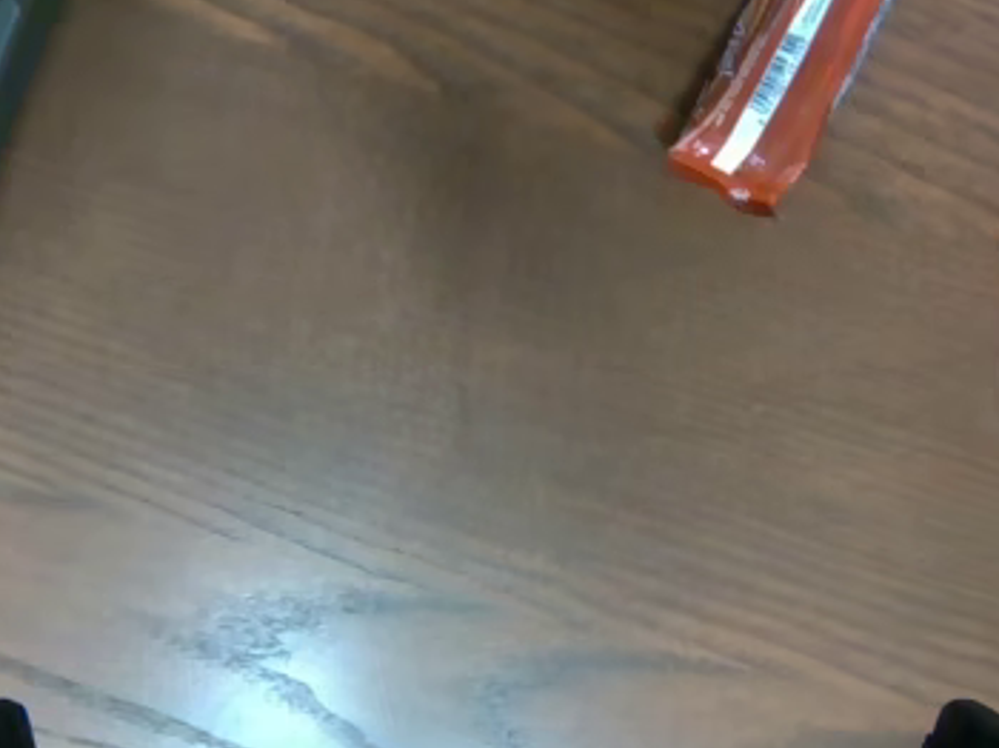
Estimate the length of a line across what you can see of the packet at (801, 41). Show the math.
Actual size ≈ 4.6 cm
Endpoints: (743, 12), (856, 69)
Size in the image = √((856 − 743)² + (69 − 12)²) = 127 px
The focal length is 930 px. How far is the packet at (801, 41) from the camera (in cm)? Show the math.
Depth = focal length × actual size ÷ size in the image = 930 × 4.6 ÷ 127 = 33.7 cm
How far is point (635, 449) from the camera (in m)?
0.35
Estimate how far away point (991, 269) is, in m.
0.36
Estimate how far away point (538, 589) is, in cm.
35.4
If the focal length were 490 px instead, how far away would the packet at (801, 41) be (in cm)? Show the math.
Depth = focal length × actual size ÷ size in the image = 490 × 4.6 ÷ 127 = 17.7 cm
